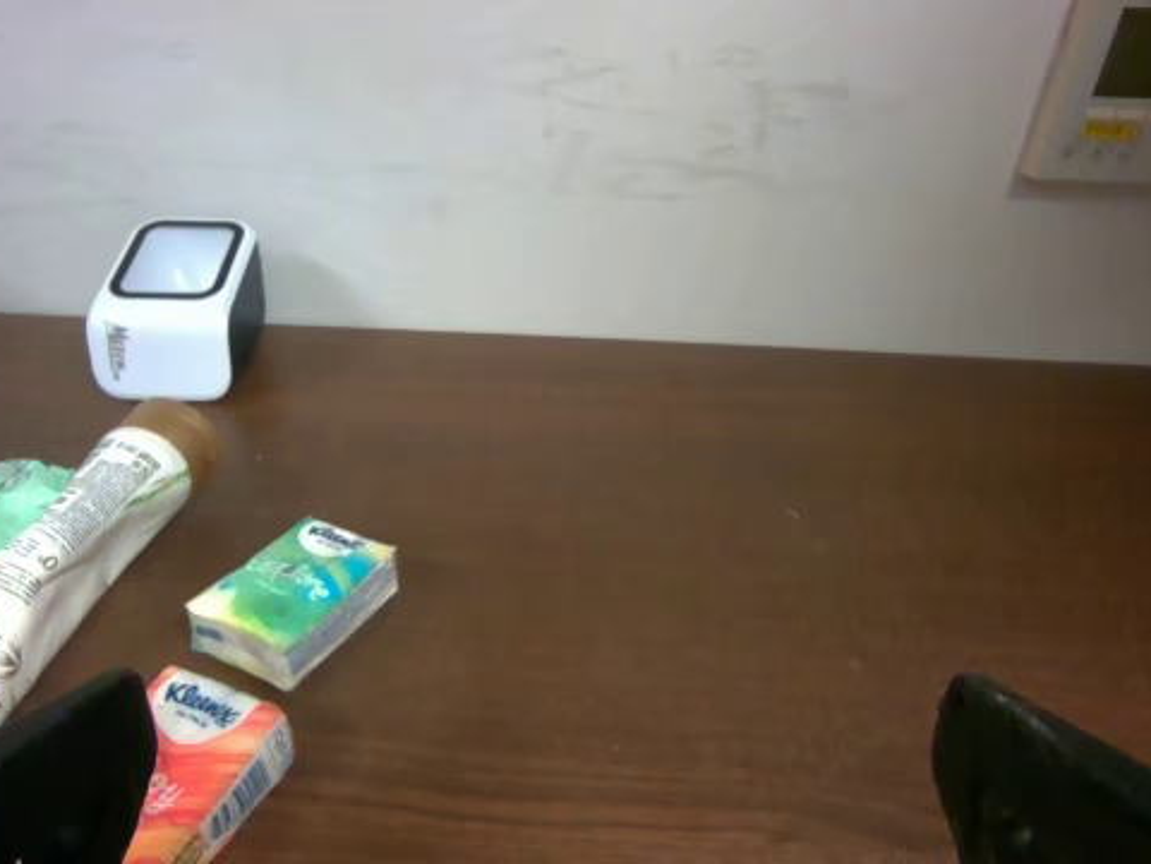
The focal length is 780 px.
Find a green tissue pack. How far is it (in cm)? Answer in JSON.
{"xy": [272, 620], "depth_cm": 30.4}
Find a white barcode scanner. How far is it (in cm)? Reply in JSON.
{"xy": [176, 313], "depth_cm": 49.0}
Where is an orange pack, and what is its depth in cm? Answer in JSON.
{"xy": [224, 733], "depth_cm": 26.3}
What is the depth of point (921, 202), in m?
0.57
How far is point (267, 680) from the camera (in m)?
0.31
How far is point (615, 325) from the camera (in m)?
0.63
